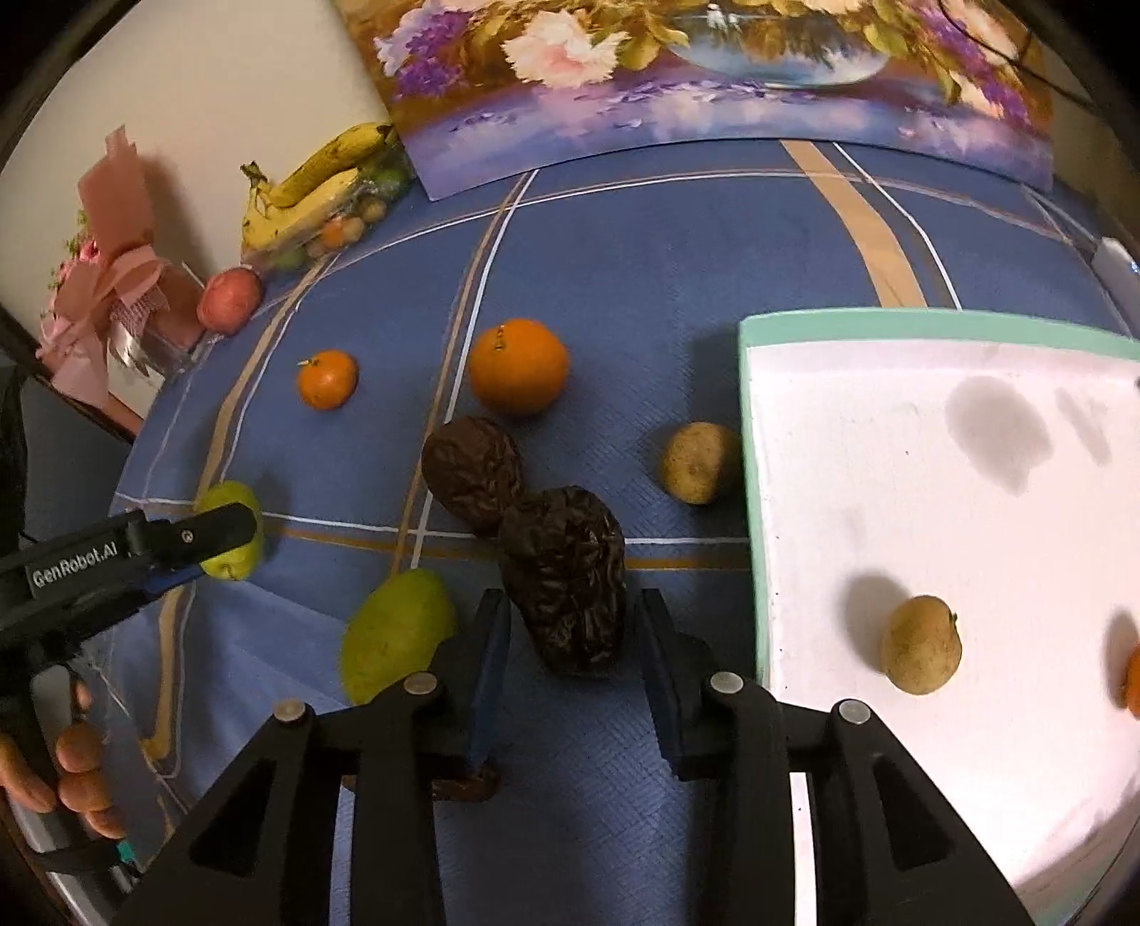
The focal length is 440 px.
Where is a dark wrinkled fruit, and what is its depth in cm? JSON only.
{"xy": [560, 538], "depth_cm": 11.2}
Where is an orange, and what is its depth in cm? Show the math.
Pixel: (516, 365)
Edges: (482, 402), (552, 332)
Size in the image = sqrt((552 - 482)**2 + (402 - 332)**2) = 99 px
Physical size ~ 3.7 cm
Distance = focal length * physical size / size in the image = 440 * 3.7 / 99 = 16.4 cm
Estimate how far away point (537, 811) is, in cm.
11.0
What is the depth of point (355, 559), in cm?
17.2
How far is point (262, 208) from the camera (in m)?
0.310
